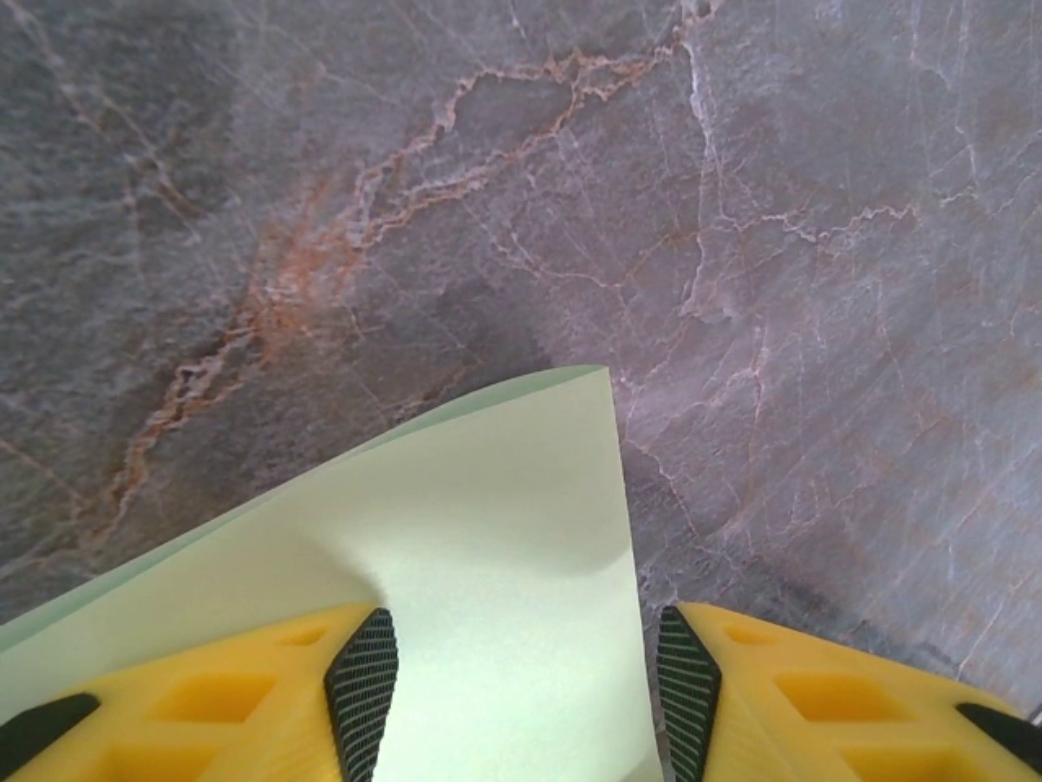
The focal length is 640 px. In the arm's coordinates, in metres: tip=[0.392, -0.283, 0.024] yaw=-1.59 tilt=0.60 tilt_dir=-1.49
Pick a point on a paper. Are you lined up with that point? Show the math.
Paper: at (479, 522)
Where the gripper would land, going straight down: (491, 598)
Gap right in the picture: about -0.001 m
Gap up in the picture: about 0.015 m
Picture right, in the arm's axes = (cos(yaw), sin(yaw)) = (cos(-1.59), sin(-1.59)) = (-0.019, -1.000)
Picture up, in the arm's axes = (-sin(yaw), cos(yaw)) = (1.000, -0.019)
Move = gap right * picture right + gap up * picture up = -0.001 * (-0.019, -1.000) + 0.015 * (1.000, -0.019) = (0.015, 0.001) m
Target = tip + move = (0.392, -0.283) + (0.015, 0.001) = (0.407, -0.282) m
Distance to move = sqrt(0.015^2 + 0.001^2) = 0.015 m
Lined up (within 0.02 m)? 0.015 < 0.02, so yes
